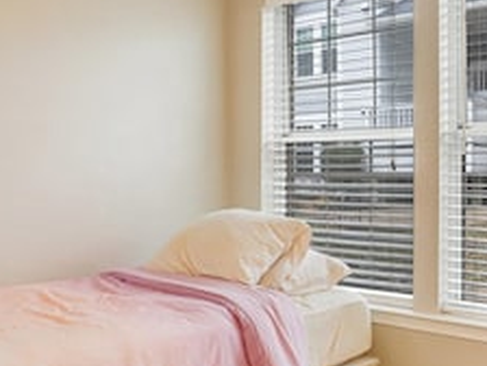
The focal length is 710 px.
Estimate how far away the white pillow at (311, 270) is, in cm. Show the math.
Edge pixels: (330, 255), (297, 296)
Physical size ≈ 24.4 cm
Apparent size = √((330 − 297)² + (296 − 255)²) = 53 px
Depth = focal length × physical size / apparent size = 710 × 24.4 / 53 = 326.9 cm
